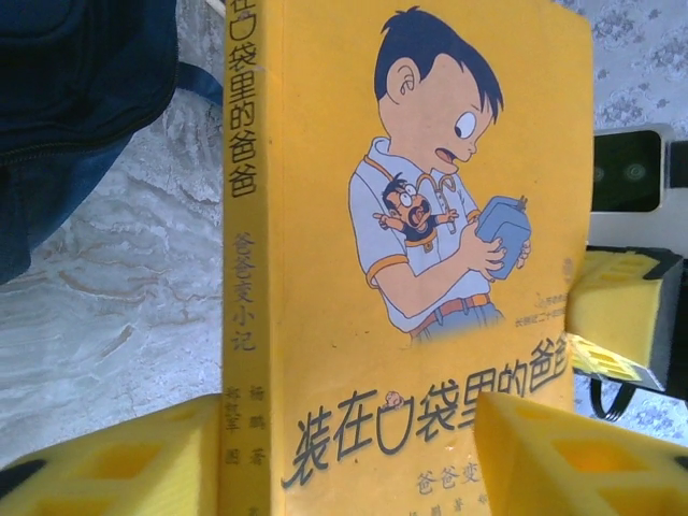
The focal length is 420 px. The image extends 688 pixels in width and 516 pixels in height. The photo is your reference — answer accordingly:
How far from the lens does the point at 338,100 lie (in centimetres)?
9.6

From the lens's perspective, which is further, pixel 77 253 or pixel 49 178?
pixel 77 253

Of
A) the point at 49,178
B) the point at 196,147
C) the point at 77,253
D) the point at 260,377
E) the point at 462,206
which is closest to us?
the point at 260,377

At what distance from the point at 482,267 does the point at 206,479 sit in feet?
0.31

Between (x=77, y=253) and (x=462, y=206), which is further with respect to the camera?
(x=77, y=253)

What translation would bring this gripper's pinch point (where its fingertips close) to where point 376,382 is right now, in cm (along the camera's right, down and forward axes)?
(0.5, -0.5, 1.1)

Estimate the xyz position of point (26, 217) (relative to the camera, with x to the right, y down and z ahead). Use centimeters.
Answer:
(-12.5, -1.6, 16.2)

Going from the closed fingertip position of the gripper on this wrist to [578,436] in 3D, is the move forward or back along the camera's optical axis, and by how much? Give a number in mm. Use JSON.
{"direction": "back", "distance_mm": 23}

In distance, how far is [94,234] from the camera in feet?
0.77

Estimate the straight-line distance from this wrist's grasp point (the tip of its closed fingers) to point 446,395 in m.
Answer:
0.04

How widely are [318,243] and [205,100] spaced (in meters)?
0.29

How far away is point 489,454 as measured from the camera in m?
0.09

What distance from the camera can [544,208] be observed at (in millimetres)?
151

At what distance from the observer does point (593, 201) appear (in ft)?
0.74

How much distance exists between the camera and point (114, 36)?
0.625 feet

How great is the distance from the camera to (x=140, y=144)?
0.883ft

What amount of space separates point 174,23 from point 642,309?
0.24m

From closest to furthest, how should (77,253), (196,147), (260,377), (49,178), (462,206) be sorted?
(260,377)
(462,206)
(49,178)
(77,253)
(196,147)

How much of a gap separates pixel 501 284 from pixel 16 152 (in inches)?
6.20

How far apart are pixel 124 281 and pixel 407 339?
0.20 meters

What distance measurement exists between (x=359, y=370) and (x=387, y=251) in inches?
1.19

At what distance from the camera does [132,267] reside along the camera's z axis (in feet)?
0.83

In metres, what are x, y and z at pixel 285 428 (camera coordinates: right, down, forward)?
(-0.013, 0.034, 0.085)

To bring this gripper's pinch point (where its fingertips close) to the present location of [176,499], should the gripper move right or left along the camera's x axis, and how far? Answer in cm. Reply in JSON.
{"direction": "left", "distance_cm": 2.8}

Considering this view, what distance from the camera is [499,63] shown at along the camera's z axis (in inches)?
5.31

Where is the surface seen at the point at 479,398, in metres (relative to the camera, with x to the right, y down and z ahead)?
(0.028, 0.030, 0.090)
